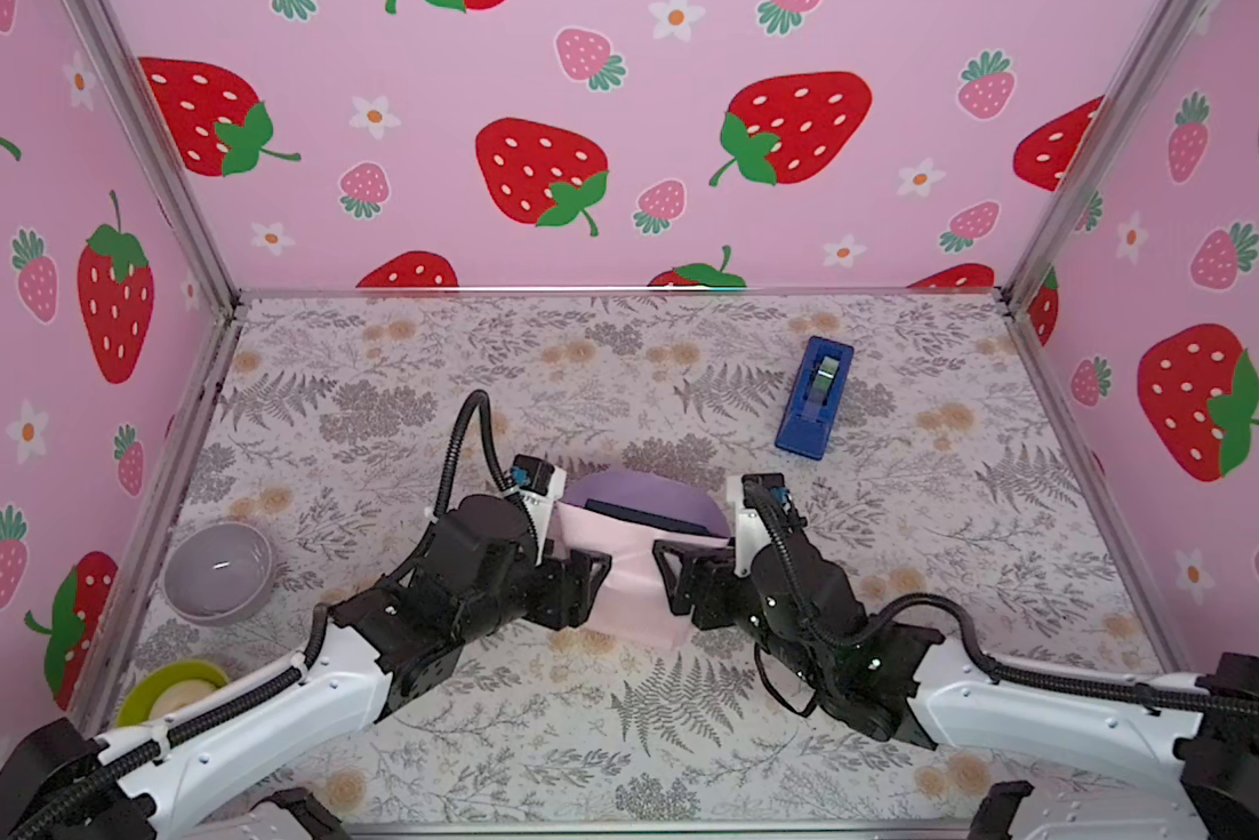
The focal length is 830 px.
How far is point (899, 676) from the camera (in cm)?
61.0
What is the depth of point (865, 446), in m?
1.07
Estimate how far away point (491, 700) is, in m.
0.87
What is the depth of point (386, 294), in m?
1.25
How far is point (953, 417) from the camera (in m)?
1.10
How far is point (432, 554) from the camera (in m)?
0.64
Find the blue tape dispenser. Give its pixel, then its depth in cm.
(814, 400), 104.5 cm
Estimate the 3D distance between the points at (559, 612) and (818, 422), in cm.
44.6
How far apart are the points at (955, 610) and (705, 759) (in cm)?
32.3
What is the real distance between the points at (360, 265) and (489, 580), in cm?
71.6
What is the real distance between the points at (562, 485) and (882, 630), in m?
0.30
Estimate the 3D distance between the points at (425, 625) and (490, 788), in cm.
29.7
